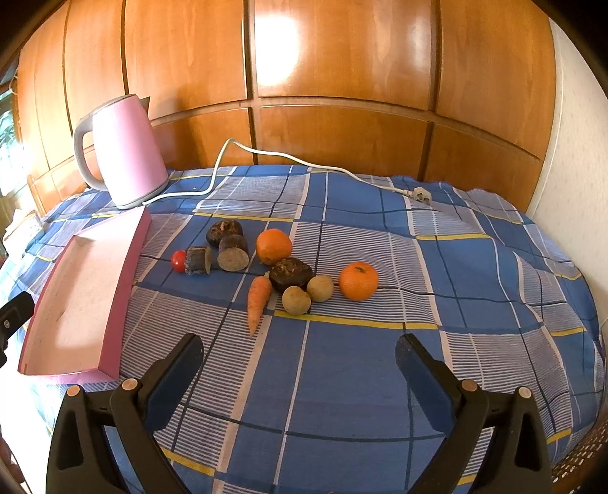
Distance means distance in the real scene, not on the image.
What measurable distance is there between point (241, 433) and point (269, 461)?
0.098 feet

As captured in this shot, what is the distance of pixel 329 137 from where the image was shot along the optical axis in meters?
0.445

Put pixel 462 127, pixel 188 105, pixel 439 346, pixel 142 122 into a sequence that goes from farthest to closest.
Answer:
pixel 188 105
pixel 462 127
pixel 142 122
pixel 439 346

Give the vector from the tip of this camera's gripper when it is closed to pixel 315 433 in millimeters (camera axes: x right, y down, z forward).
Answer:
(11, 83, 5)

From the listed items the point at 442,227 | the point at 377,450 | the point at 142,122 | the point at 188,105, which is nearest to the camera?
the point at 377,450

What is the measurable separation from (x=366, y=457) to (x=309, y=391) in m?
0.069

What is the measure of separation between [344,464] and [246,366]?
0.360 feet

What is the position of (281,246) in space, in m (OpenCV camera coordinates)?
(-0.018, -0.020, 0.252)

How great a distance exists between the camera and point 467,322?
0.200 m

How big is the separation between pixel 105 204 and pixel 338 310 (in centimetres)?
62.9

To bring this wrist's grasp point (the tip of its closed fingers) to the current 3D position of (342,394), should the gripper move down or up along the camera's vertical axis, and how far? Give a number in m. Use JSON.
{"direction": "down", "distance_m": 0.063}

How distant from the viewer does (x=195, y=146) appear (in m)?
0.495

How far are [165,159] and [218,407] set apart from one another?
24.94 inches

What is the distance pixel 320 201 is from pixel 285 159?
0.183m

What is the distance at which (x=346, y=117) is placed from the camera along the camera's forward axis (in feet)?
1.344

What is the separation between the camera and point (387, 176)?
482mm

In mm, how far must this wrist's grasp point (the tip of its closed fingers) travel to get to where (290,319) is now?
87

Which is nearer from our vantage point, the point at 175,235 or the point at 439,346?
the point at 439,346

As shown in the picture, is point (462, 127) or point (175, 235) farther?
point (462, 127)

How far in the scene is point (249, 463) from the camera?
0.379ft

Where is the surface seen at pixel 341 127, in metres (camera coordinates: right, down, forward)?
(0.091, -0.291, 0.425)

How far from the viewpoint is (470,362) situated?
0.542 ft

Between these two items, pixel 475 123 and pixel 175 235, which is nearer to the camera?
pixel 175 235

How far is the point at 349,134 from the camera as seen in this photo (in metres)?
0.433

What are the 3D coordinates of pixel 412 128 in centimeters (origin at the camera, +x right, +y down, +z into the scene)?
(24.4, -29.1, 39.3)

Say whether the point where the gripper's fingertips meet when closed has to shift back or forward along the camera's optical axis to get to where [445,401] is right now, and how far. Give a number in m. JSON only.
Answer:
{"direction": "back", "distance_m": 0.072}

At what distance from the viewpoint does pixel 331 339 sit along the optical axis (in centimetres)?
19.7
